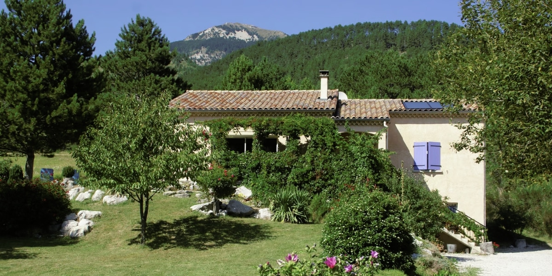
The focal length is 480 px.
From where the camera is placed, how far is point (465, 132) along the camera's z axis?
14.4 metres

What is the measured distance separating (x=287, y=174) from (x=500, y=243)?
13.7 m

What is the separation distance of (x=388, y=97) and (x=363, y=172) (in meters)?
19.5

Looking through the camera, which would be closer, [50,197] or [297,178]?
[50,197]

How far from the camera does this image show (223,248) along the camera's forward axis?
43.4ft

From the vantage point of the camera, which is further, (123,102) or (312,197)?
(312,197)

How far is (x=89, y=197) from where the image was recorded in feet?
60.9

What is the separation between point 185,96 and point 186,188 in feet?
20.1

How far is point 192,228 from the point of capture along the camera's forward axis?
15.3 m

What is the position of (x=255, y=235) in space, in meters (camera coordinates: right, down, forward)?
(-0.63, 3.01, 14.79)

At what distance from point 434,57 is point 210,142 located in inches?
384

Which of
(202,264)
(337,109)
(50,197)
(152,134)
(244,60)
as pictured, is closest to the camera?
(202,264)

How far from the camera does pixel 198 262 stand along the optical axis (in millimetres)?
11516

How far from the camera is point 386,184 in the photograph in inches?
715

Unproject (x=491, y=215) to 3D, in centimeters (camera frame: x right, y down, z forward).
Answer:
(1200, 430, 2681)

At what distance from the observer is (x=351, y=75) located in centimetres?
3997

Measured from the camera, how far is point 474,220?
20359 millimetres

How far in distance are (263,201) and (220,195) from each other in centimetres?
236

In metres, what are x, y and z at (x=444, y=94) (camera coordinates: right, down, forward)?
(5.07, -1.30, 14.50)

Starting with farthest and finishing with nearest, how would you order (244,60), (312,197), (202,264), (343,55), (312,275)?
(343,55) > (244,60) > (312,197) > (202,264) > (312,275)

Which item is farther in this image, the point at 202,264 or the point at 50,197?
the point at 50,197

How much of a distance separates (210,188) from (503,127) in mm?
9720

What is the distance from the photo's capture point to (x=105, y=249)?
13680 millimetres
